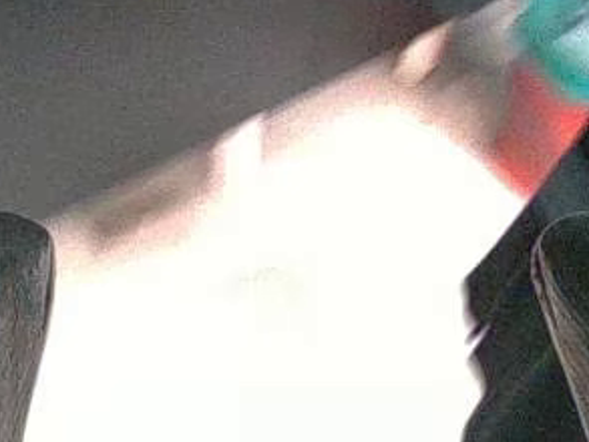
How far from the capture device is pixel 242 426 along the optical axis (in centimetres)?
87.5

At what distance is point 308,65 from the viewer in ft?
2.756

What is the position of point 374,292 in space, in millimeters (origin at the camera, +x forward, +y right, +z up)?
(1006, 98, -88)

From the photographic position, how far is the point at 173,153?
791 mm

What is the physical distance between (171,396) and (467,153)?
55.8cm

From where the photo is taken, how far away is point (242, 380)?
0.907 m

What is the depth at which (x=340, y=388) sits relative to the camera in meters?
0.917

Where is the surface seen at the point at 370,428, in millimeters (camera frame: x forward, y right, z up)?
(893, 82, -226)

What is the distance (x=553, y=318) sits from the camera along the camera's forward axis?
0.102 m

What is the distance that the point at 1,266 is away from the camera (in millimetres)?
77

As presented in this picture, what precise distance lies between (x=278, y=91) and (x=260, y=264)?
0.844 feet

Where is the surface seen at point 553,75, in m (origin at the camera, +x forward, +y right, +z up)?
(0.948, 0.299, 0.168)

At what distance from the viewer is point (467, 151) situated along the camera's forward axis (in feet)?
3.852

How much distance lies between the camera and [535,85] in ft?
3.186
